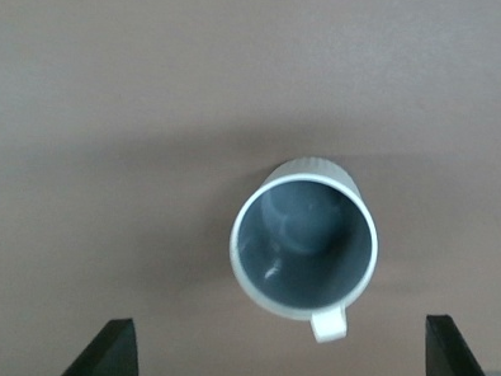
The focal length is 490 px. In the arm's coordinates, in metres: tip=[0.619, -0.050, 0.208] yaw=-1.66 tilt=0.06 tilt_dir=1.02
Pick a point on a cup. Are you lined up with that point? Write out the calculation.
Cup: at (303, 243)
Going straight down, the gripper lands at: (310, 203)
Offset right in the image ≈ -0.005 m
Offset up in the image ≈ -0.030 m
Image right, in the arm's axes = (cos(yaw), sin(yaw)) = (cos(-1.66), sin(-1.66)) = (-0.089, -0.996)
Image up, in the arm's axes = (-sin(yaw), cos(yaw)) = (0.996, -0.089)
Move = offset right × image right + offset up × image up = -0.005 × (-0.089, -0.996) + (-0.030) × (0.996, -0.089) = (-0.029, 0.008) m
New position = tip + move = (0.619, -0.050) + (-0.029, 0.008) = (0.590, -0.042) m
Distance to move = √((-0.029)² + 0.008²) = 0.030 m
Lined up (within 0.02 m)? 0.030 ≥ 0.02, so no
